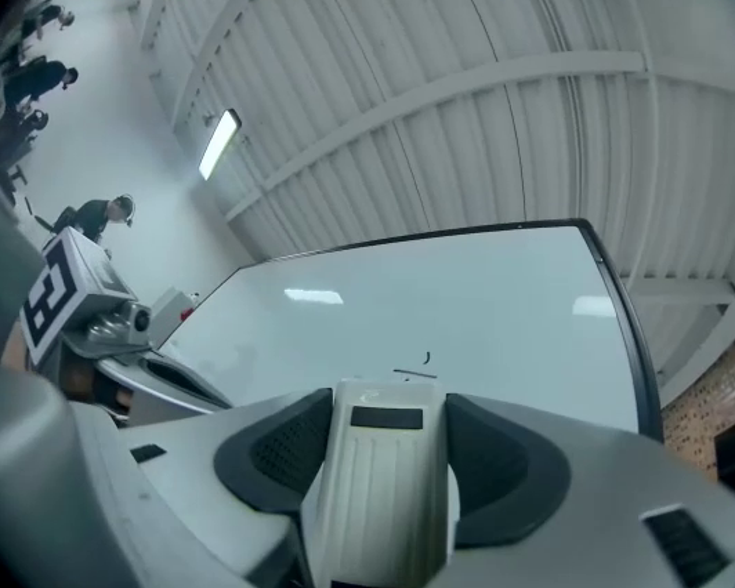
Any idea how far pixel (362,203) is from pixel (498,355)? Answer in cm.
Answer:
175.6 cm or so.
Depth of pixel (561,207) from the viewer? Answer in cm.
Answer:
Somewhere near 90.4 cm.
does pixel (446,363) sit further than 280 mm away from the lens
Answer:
No
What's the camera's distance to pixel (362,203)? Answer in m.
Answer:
1.688 m, roughly.
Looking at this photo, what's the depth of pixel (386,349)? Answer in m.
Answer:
Pixel (386,349) sits about 0.199 m away.
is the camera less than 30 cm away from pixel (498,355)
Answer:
Yes
